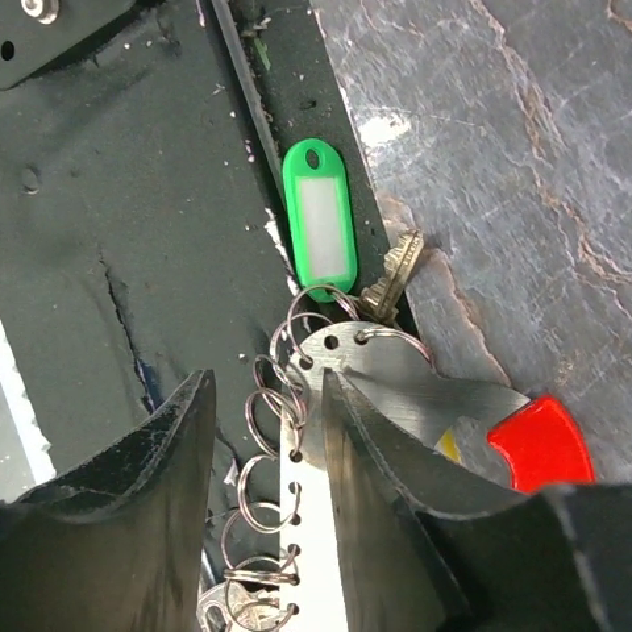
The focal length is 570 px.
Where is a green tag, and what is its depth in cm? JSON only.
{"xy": [314, 177], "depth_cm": 16.2}
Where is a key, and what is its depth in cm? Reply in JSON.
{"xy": [381, 296], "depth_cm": 15.8}
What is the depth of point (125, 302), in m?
0.187
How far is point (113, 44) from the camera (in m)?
0.175
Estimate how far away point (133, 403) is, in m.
0.191
